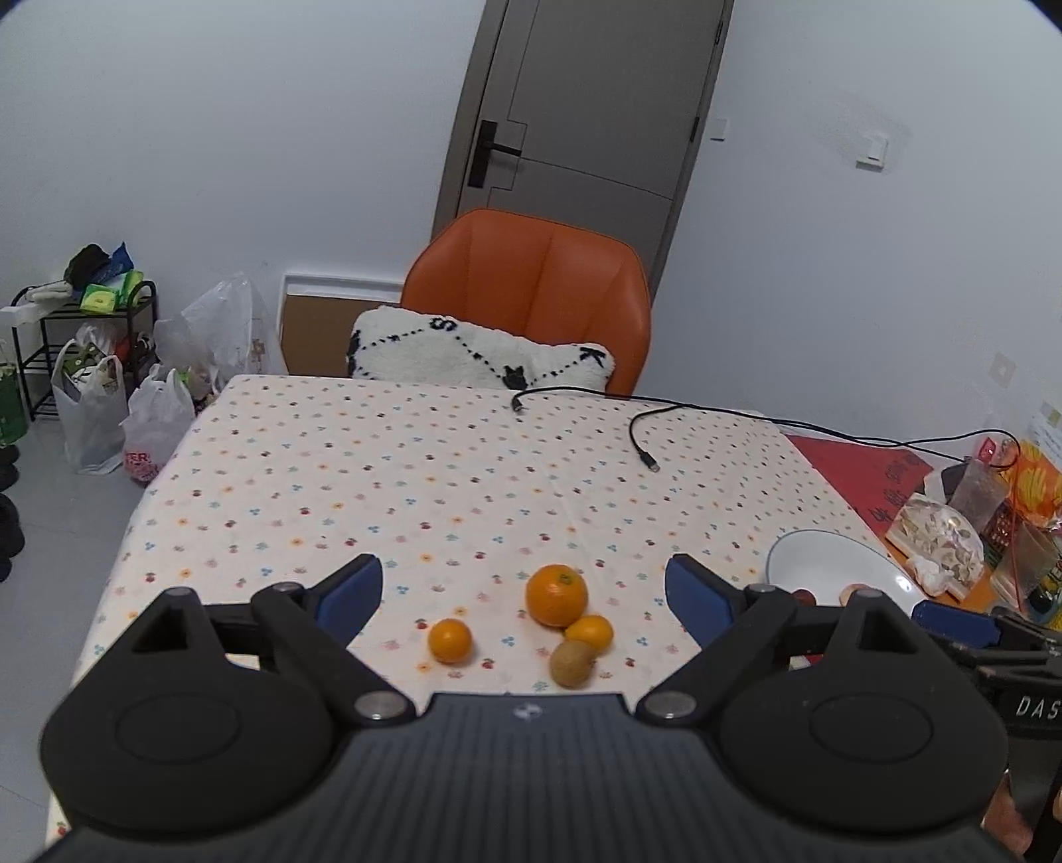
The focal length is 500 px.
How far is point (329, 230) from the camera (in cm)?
145.3
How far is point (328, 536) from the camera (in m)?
0.31
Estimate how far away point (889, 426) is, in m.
0.89
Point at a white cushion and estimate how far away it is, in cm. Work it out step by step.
Location: (464, 351)
Opposite edges: (350, 340), (615, 364)
Apparent span = sqrt((615 - 350)^2 + (364 - 340)^2) = 266 px
Real span ≈ 48.1 cm
Depth = focal length * real span / apparent span = 500 * 48.1 / 266 = 90.4 cm
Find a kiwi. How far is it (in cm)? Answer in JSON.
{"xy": [572, 662], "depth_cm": 24.9}
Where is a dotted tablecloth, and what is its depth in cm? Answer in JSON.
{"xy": [397, 478], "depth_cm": 38.5}
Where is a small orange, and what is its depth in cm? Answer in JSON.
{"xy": [590, 630], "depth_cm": 27.3}
